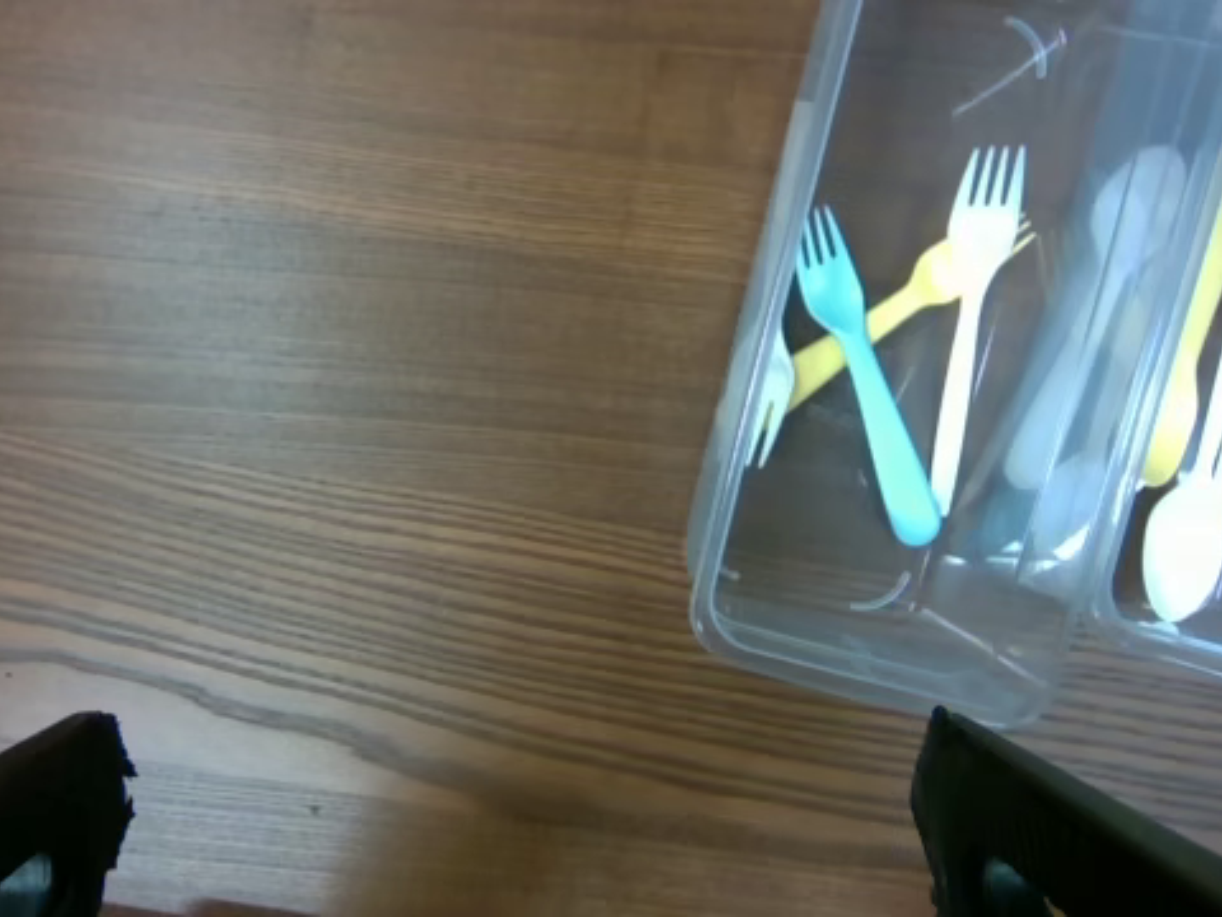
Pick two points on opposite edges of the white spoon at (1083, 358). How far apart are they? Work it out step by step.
Actual size ≈ 16.5 cm
Edge pixels: (1039, 487), (1157, 145)
Apparent size = sqrt((1157 - 1039)^2 + (487 - 145)^2) = 362 px
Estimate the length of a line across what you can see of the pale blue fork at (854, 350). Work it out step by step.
Actual size ≈ 15.8 cm
Edge pixels: (806, 224), (928, 540)
Apparent size = sqrt((928 - 806)^2 + (540 - 224)^2) = 339 px
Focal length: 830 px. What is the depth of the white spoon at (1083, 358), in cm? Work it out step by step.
Depth = focal length * actual size / apparent size = 830 * 16.5 / 362 = 37.8 cm
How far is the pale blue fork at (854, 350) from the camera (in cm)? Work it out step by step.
Depth = focal length * actual size / apparent size = 830 * 15.8 / 339 = 38.7 cm
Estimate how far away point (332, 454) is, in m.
0.396
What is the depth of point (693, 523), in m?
0.390
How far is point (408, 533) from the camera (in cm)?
39.6
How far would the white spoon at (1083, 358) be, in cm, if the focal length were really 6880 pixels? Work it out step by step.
Depth = focal length * actual size / apparent size = 6880 * 16.5 / 362 = 313.6 cm
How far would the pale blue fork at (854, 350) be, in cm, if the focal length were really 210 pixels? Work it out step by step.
Depth = focal length * actual size / apparent size = 210 * 15.8 / 339 = 9.8 cm
